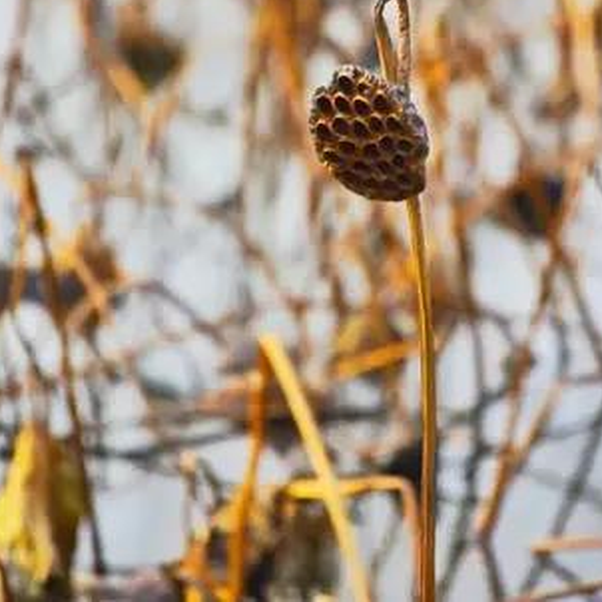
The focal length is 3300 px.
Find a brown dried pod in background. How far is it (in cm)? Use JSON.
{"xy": [369, 134], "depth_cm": 218.1}
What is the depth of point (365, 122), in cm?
217.8
